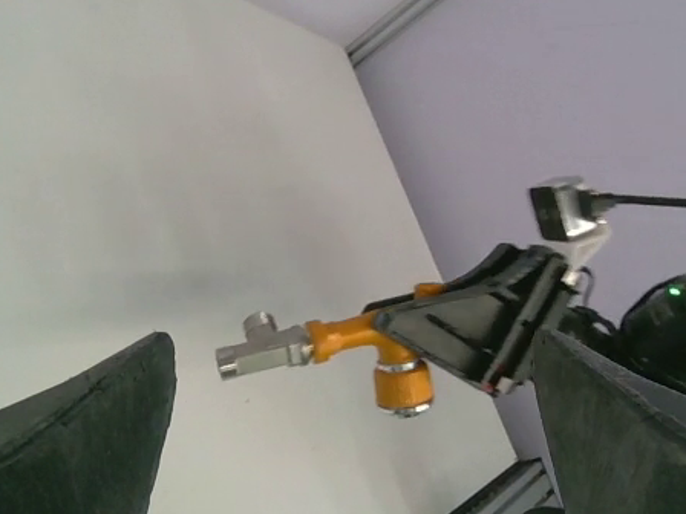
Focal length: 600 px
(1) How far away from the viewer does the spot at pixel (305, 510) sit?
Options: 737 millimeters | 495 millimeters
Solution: 495 millimeters
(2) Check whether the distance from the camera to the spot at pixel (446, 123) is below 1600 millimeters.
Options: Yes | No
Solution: Yes
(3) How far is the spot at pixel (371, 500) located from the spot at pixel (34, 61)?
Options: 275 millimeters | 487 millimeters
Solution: 487 millimeters
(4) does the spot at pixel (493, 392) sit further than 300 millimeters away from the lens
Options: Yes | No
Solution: Yes
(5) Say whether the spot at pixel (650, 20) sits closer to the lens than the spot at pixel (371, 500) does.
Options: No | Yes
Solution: No
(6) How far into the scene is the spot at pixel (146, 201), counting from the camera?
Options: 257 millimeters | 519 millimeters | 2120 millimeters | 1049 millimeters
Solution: 519 millimeters
